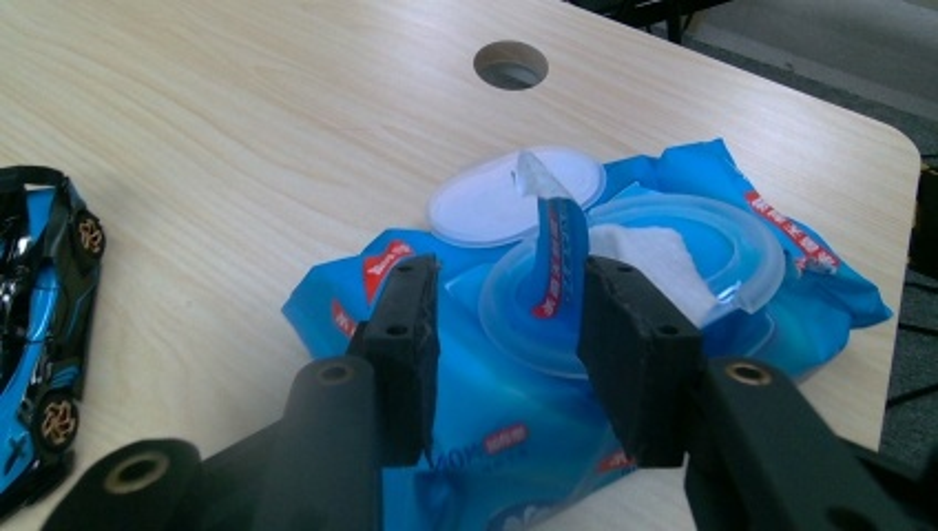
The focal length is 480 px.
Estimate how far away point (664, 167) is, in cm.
21.6
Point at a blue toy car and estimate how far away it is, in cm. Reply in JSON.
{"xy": [34, 321], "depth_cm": 19.5}
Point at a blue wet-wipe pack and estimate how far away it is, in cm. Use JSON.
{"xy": [779, 266], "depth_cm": 14.8}
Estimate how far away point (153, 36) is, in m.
0.321
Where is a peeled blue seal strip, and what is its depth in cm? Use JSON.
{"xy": [554, 259], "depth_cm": 14.3}
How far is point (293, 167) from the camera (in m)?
0.270
